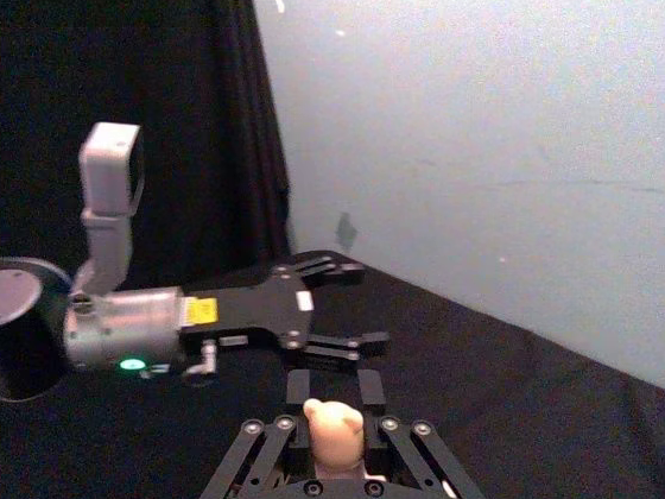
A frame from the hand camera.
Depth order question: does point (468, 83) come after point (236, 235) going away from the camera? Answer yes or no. no
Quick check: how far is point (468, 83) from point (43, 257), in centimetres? 76.3 cm
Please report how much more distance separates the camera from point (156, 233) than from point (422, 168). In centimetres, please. 28.5 cm
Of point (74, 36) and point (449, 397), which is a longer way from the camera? point (74, 36)
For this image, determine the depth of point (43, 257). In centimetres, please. 81.9 cm
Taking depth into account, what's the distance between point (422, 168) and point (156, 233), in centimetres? 55.6 cm
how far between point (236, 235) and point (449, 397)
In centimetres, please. 66.3 cm
